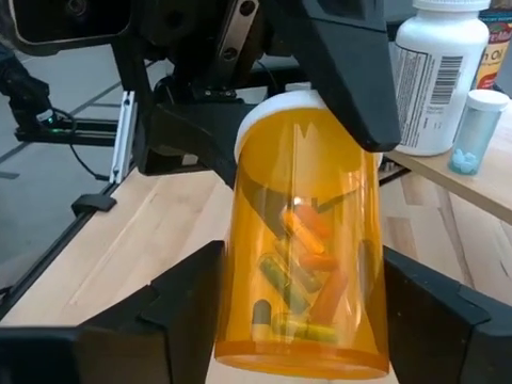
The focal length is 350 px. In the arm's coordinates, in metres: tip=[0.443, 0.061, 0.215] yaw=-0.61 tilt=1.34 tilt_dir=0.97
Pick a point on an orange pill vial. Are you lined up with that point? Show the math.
Orange pill vial: pixel (304, 228)
Where the gripper would land if it went straight down: below the image
Error right in the image ≈ 0.000 m
Error up in the image ≈ -0.017 m, after correcting for the viewing angle (in raw pixels, the point is above the landing spot)
Image right, in the arm's axes = (cos(yaw), sin(yaw)) = (cos(-0.61), sin(-0.61)) = (0.820, -0.573)
Image up, in the arm's axes = (-sin(yaw), cos(yaw)) = (0.573, 0.820)
Move = error right × image right + error up × image up = 0.000 × (0.820, -0.573) + (-0.017) × (0.573, 0.820) = (-0.010, -0.014) m
Target = tip + move = (0.443, 0.061) + (-0.010, -0.014) = (0.433, 0.047) m
Length of the move = √((-0.010)² + (-0.014)²) = 0.017 m
Lined up (within 0.02 m)? 0.017 < 0.02, so yes
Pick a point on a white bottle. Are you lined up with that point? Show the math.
White bottle: pixel (440, 75)
Where the gripper would land if it went straight down: below the image
Error right in the image ≈ 0.118 m
Error up in the image ≈ 0.177 m
Image right, in the arm's axes = (cos(yaw), sin(yaw)) = (cos(-0.61), sin(-0.61)) = (0.820, -0.573)
Image up, in the arm's axes = (-sin(yaw), cos(yaw)) = (0.573, 0.820)
Move = error right × image right + error up × image up = 0.118 × (0.820, -0.573) + 0.177 × (0.573, 0.820) = (0.198, 0.078) m
Target = tip + move = (0.443, 0.061) + (0.198, 0.078) = (0.641, 0.139) m
Length of the move = √(0.198² + 0.078²) = 0.213 m
Lined up (within 0.02 m)? 0.213 ≥ 0.02, so no
